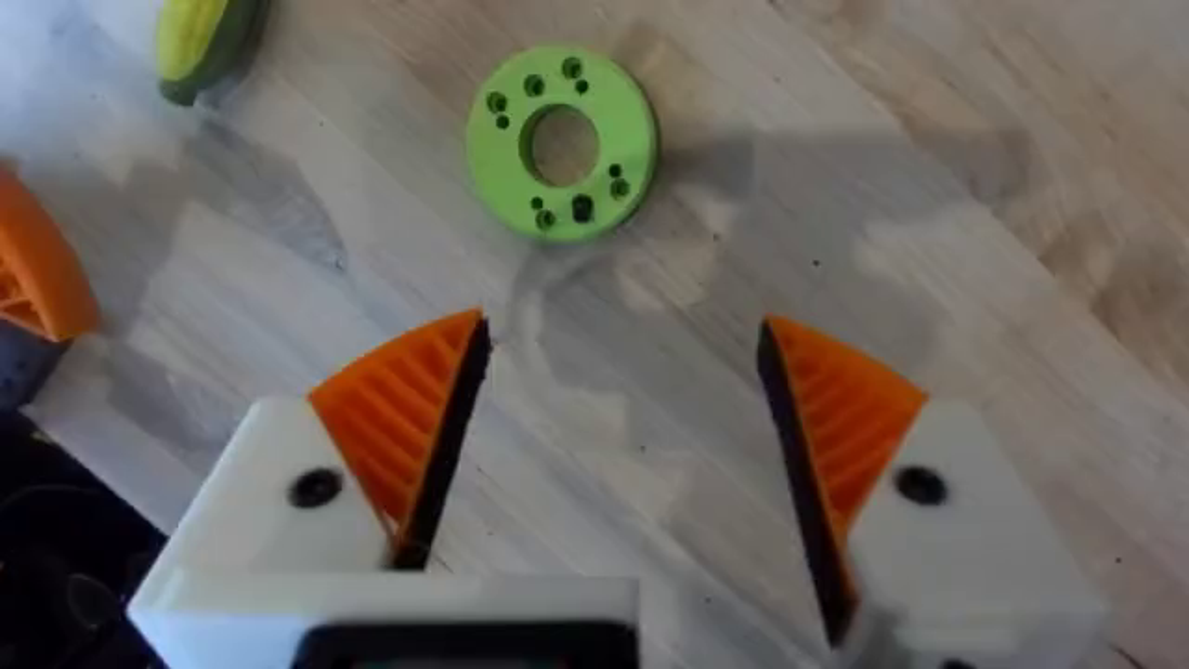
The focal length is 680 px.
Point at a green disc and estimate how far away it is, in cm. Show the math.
Location: (556, 138)
Opposite edges: (561, 49), (561, 240)
Apparent size = 240 - 49 = 191 px
True size ≈ 8.5 cm
Depth = focal length × true size / apparent size = 680 × 8.5 / 191 = 30.3 cm
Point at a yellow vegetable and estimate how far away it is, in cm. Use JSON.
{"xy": [205, 34], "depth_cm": 31.2}
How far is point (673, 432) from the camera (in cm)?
35.7
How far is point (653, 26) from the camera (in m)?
0.313
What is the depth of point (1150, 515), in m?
0.337
